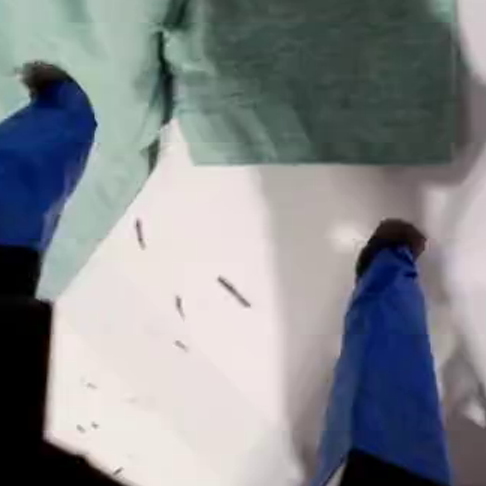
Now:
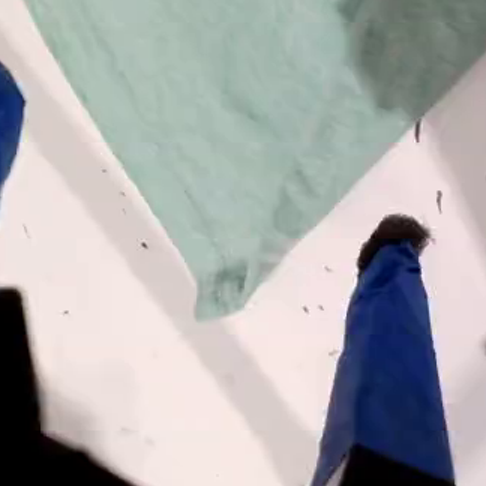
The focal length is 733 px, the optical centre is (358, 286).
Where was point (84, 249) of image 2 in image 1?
out of view
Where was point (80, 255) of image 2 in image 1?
out of view
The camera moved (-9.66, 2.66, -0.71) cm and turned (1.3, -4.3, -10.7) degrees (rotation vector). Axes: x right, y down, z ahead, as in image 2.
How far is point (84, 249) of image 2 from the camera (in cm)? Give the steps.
Same point in image 1: out of view, so can't triangulate
Depth ≈ 36.5 cm
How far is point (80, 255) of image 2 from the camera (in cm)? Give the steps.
Same point in image 1: out of view, so can't triangulate
Depth ≈ 36.8 cm
